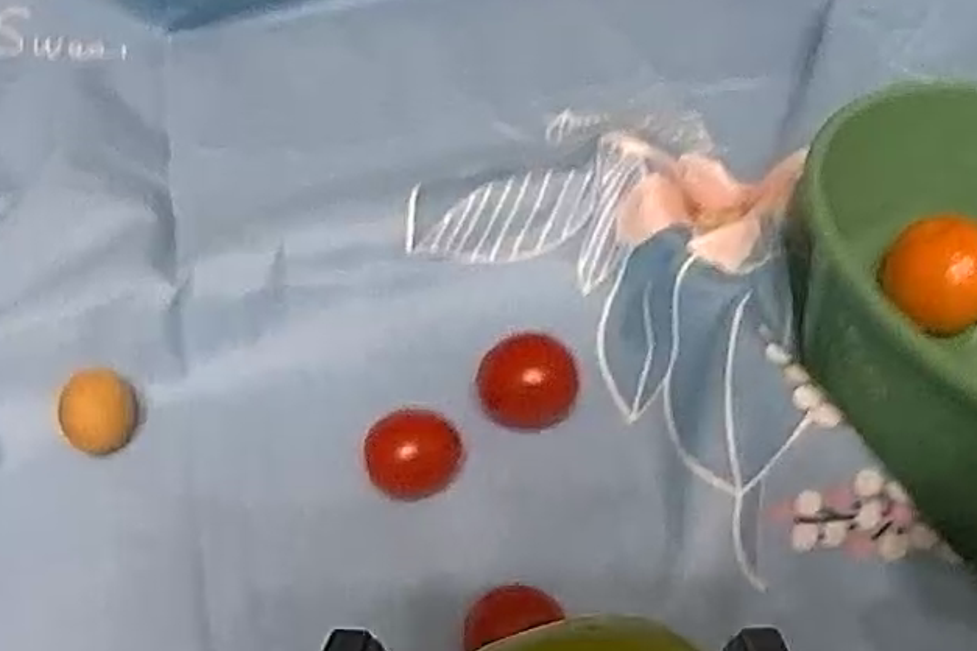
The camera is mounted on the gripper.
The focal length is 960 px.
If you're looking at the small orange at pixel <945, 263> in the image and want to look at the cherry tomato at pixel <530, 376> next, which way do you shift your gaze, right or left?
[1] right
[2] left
[2]
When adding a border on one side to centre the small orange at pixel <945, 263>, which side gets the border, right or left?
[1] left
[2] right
[2]
